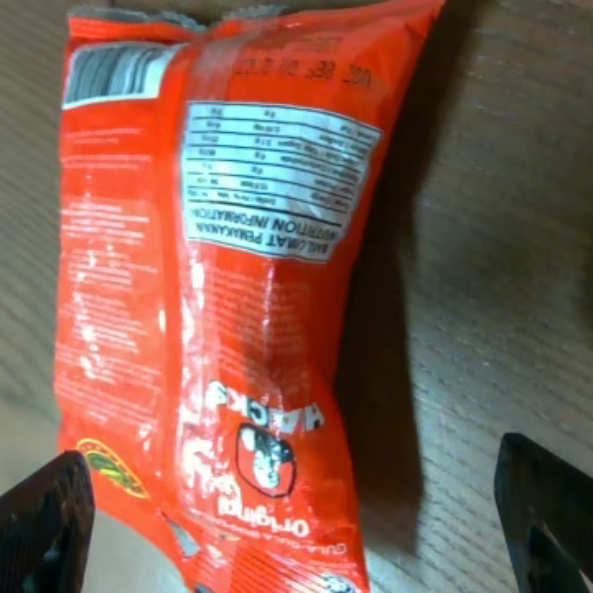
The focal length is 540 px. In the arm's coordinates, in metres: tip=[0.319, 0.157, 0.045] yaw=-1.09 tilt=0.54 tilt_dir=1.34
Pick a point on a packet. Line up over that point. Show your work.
Packet: pixel (228, 117)
Spot straight below the gripper: (327, 443)
Offset right in the image ≈ -0.021 m
Offset up in the image ≈ 0.071 m
Image right, in the arm's axes = (cos(yaw), sin(yaw)) = (cos(-1.09), sin(-1.09)) = (0.462, -0.887)
Image up, in the arm's axes = (-sin(yaw), cos(yaw)) = (0.887, 0.462)
Move = offset right · image right + offset up · image up = -0.021 · (0.462, -0.887) + 0.071 · (0.887, 0.462) = (0.053, 0.051) m
New position = tip + move = (0.319, 0.157) + (0.053, 0.051) = (0.372, 0.208) m
Distance to move = √(0.053² + 0.051²) = 0.074 m
Lined up to begin with (within 0.02 m)? 0.074 ≥ 0.02, so no
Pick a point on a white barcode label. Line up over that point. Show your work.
White barcode label: pixel (114, 68)
Spot straight below the gripper: (327, 443)
Offset right in the image ≈ -0.057 m
Offset up in the image ≈ 0.087 m
Image right, in the arm's axes = (cos(yaw), sin(yaw)) = (cos(-1.09), sin(-1.09)) = (0.462, -0.887)
Image up, in the arm's axes = (-sin(yaw), cos(yaw)) = (0.887, 0.462)
Move = offset right · image right + offset up · image up = -0.057 · (0.462, -0.887) + 0.087 · (0.887, 0.462) = (0.051, 0.091) m
New position = tip + move = (0.319, 0.157) + (0.051, 0.091) = (0.370, 0.248) m
Distance to move = √(0.051² + 0.091²) = 0.104 m
Lined up to begin with (within 0.02 m)? 0.104 ≥ 0.02, so no
